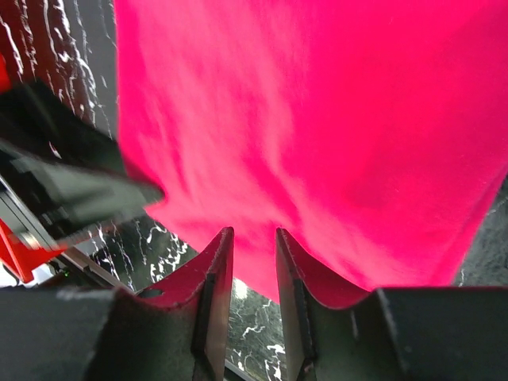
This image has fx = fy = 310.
Measured sideways from the fingers, the position of the pink cloth at (344, 123) is 0.046 metres right.
In camera coordinates, the pink cloth at (344, 123) has a depth of 0.155 metres.
